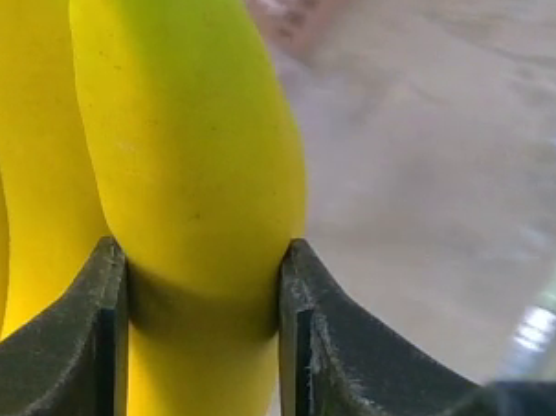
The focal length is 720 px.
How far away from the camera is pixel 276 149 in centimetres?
12.3

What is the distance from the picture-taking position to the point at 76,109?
0.128 meters

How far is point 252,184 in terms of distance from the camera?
122 mm

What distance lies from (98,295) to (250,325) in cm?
4.0

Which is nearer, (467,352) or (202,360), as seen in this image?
(202,360)

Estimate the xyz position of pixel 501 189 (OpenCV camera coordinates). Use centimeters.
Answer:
(14.4, -1.2, 48.0)

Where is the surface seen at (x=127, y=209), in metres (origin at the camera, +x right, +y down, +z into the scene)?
(-0.026, 0.000, 0.121)

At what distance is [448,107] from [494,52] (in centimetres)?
5.8

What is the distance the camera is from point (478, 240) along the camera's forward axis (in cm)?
46.6

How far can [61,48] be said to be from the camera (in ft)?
0.396

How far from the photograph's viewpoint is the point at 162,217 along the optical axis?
0.393ft

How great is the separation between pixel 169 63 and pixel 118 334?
0.134 feet

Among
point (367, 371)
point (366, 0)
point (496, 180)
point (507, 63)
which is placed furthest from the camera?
point (366, 0)

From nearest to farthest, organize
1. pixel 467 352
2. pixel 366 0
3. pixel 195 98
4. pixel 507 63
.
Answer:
1. pixel 195 98
2. pixel 467 352
3. pixel 507 63
4. pixel 366 0

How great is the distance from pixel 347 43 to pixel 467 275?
0.252 metres

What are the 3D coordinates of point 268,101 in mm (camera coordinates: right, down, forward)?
(-2, -18, 120)

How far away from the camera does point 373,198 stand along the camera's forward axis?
51.9 cm

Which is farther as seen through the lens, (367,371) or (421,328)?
(421,328)

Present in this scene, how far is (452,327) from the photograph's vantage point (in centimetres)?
44.3

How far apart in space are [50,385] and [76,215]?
72 mm

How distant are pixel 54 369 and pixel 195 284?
50 millimetres

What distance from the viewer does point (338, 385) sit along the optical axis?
78mm

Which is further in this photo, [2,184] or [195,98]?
[2,184]
